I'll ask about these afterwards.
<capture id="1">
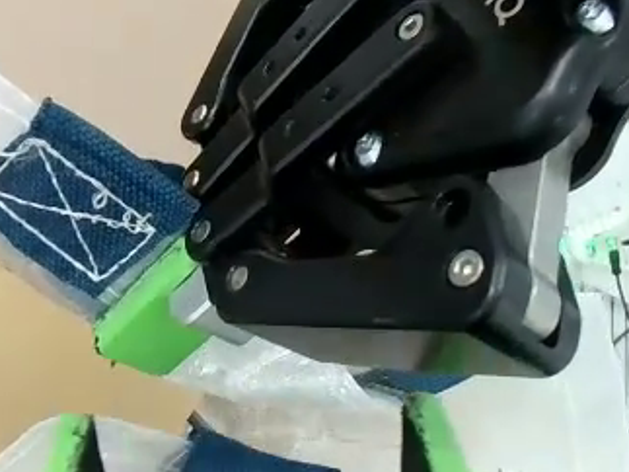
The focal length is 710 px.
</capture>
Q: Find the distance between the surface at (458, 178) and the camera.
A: 11.3 cm.
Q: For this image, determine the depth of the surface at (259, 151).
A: 13.6 cm.
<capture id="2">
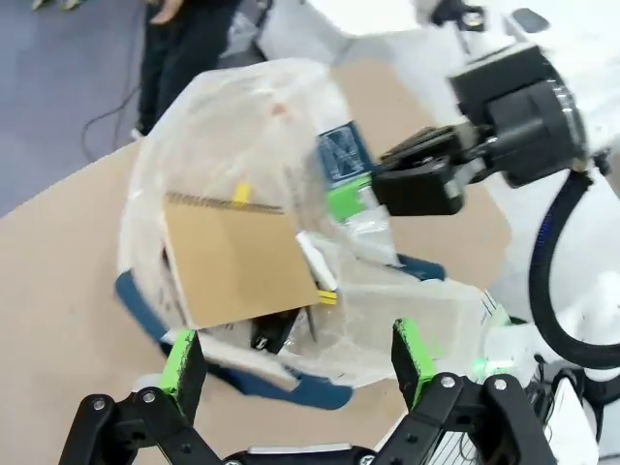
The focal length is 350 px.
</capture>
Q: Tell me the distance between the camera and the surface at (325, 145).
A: 24.9 cm.
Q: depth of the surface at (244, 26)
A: 180.3 cm.
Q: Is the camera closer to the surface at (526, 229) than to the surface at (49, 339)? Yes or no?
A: No.
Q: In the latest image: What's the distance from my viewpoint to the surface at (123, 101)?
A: 142.5 cm.
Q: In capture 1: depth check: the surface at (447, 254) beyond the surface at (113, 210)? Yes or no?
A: No.
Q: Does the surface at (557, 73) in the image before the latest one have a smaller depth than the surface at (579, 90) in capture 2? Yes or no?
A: Yes.
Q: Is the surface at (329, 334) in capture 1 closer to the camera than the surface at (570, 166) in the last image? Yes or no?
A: Yes.
